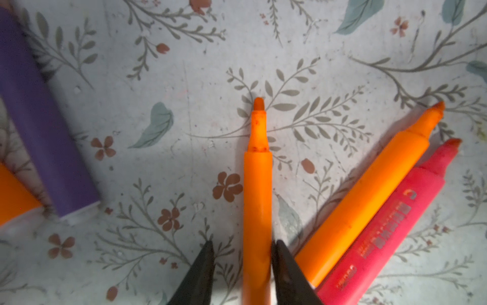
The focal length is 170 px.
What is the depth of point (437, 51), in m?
0.102
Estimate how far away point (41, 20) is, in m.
0.085
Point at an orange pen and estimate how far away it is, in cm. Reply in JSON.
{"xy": [257, 201], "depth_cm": 8.6}
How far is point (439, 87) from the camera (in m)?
0.104
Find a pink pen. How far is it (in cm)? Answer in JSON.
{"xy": [395, 224], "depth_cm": 9.3}
